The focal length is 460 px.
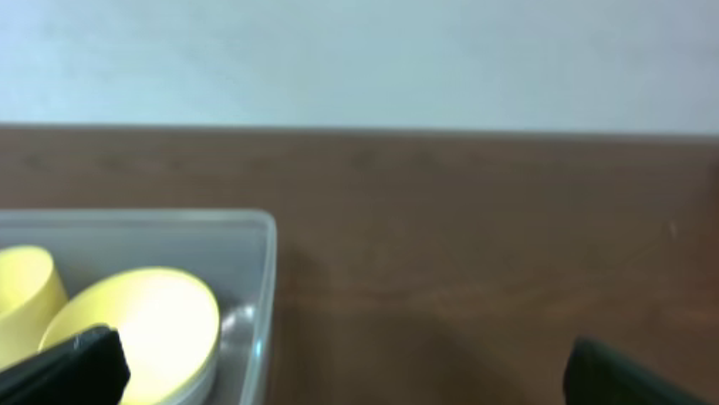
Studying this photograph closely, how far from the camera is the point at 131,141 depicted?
662mm

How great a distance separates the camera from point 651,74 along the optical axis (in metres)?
0.657

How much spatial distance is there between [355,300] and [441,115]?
360 mm

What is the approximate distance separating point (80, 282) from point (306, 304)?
197mm

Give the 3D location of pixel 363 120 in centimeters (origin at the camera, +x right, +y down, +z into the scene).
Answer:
(0.5, -12.2, 68.7)

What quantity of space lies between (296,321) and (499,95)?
450 mm

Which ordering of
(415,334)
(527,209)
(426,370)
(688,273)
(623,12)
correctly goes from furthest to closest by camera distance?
(623,12), (527,209), (688,273), (415,334), (426,370)

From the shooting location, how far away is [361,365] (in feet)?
1.233

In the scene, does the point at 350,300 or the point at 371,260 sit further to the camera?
the point at 371,260

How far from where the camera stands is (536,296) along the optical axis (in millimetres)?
443

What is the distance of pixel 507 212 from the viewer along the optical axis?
54.8 centimetres

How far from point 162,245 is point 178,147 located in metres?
0.316

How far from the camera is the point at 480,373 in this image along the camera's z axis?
0.374 m

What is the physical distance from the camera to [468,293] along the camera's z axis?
1.455 ft

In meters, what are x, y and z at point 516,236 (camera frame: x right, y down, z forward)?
(0.171, 0.037, 0.512)

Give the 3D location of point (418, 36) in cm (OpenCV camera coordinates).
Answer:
(7.8, -22.2, 61.7)

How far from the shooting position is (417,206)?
1.808 feet

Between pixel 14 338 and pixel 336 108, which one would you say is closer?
pixel 14 338

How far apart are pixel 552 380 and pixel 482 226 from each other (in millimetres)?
192

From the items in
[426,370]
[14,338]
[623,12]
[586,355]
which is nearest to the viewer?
[586,355]

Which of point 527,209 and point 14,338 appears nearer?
point 14,338

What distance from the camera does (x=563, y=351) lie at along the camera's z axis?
0.393 metres

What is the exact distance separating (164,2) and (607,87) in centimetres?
61.7
